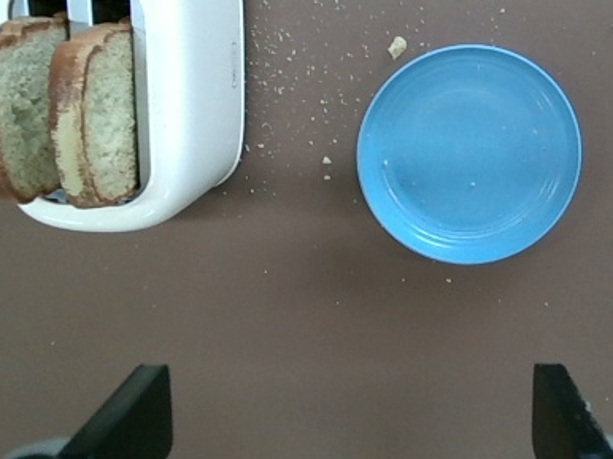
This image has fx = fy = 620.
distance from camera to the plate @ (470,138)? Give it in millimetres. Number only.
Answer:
557
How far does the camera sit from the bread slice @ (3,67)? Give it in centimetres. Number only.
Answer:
34.0
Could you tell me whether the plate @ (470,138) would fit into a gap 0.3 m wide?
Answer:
yes
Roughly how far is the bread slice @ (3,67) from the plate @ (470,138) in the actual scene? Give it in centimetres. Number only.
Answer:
36.2
